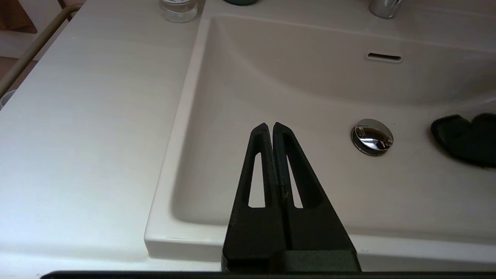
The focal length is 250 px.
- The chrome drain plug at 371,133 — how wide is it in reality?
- 0.066 m
